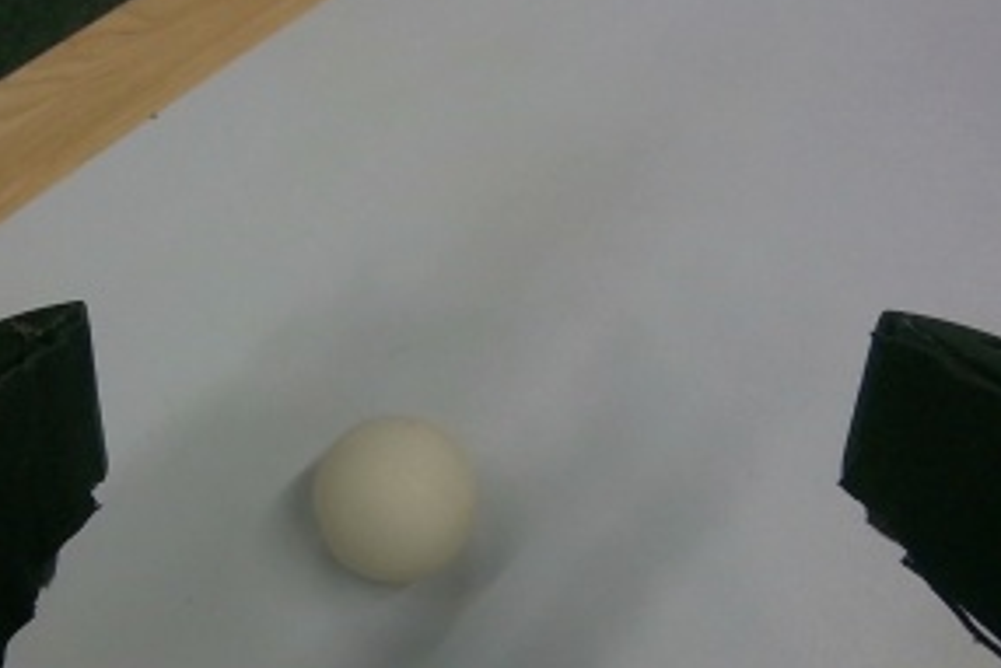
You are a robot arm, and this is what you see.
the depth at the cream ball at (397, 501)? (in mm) About 173 millimeters
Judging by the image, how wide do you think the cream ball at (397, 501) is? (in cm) About 4 centimeters
